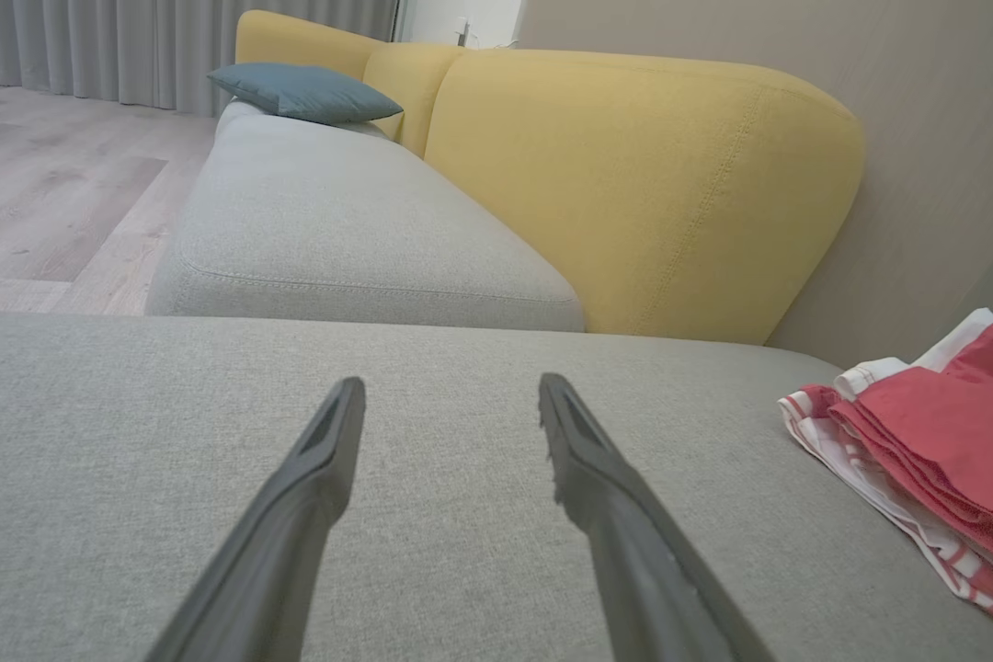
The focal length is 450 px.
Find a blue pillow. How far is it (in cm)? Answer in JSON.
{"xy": [303, 93], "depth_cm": 135.5}
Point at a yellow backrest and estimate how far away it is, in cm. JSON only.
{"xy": [667, 168], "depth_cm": 58.3}
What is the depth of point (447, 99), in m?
1.314
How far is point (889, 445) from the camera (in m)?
0.273
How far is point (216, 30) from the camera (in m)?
2.788
